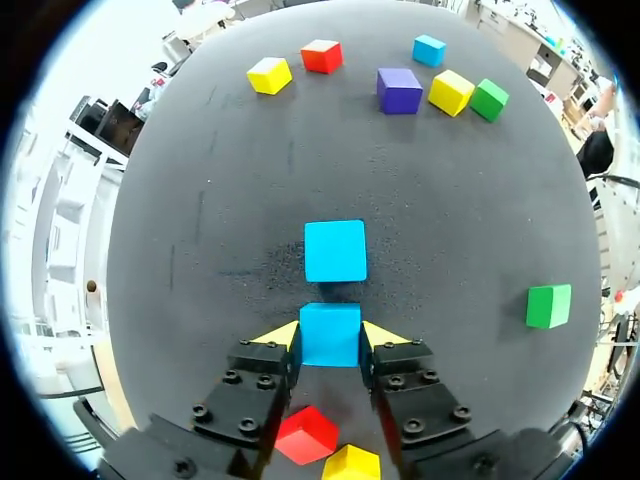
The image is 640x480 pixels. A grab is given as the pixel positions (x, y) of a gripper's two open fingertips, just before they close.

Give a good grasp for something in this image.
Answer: [[296, 257], [382, 254]]

